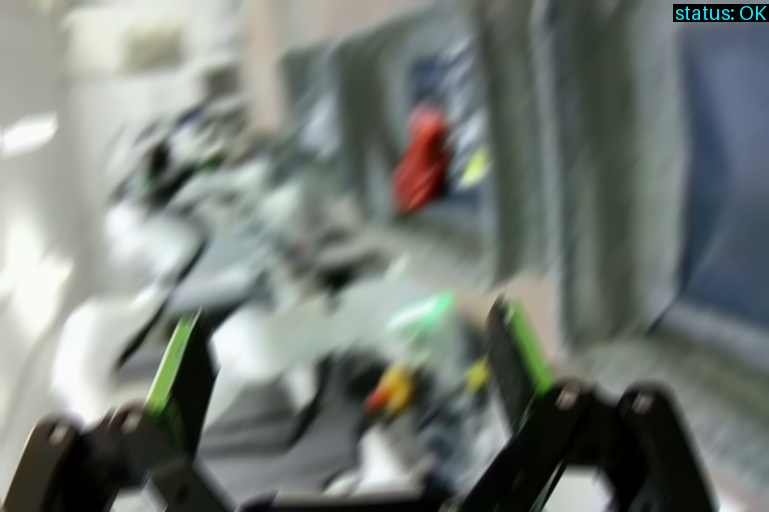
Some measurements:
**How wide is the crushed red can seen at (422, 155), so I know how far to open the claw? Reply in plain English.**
To grasp the crushed red can seen at (422, 155), the gripper must open about 0.046m.

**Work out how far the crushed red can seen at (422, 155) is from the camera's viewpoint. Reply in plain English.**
The crushed red can seen at (422, 155) has a depth from the camera of 0.505m.

